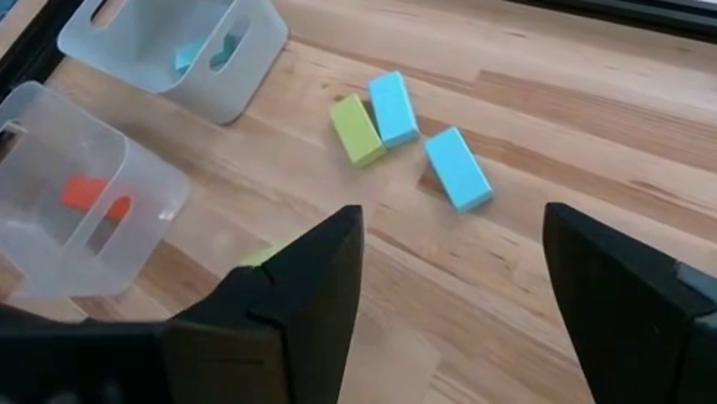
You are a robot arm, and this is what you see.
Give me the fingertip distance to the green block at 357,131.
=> About 29.3 centimeters
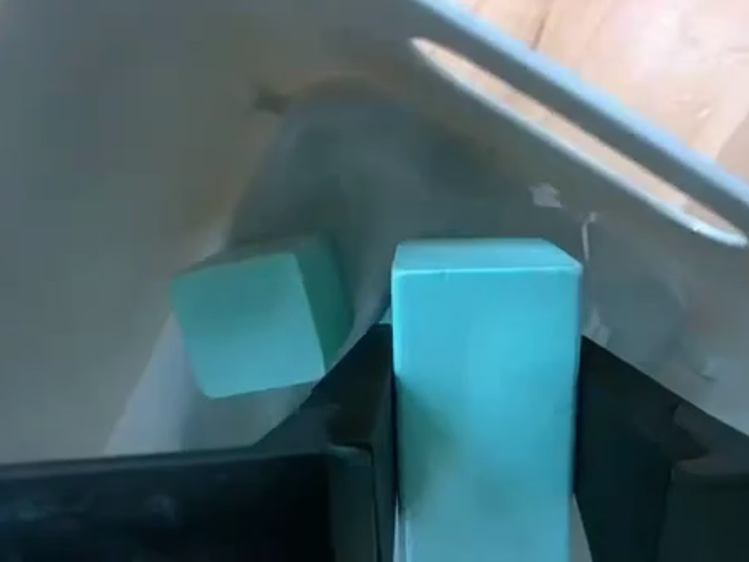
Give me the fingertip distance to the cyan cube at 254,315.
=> About 5.4 centimeters
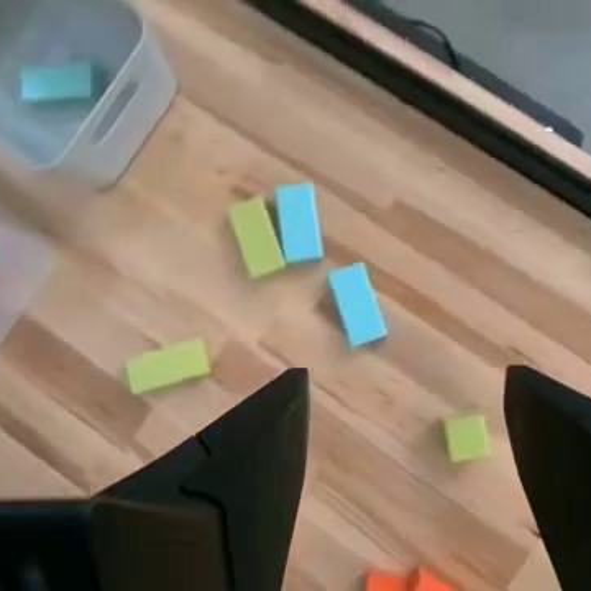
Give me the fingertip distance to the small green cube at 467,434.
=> About 29.7 centimeters
